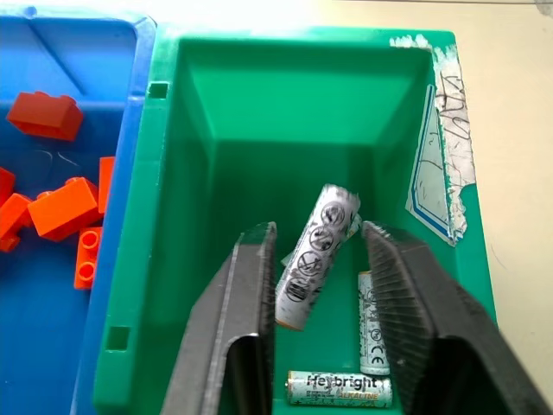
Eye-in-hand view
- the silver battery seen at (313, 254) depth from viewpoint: 13 cm
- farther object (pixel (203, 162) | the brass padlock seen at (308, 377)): brass padlock not visible
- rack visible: false
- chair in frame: false
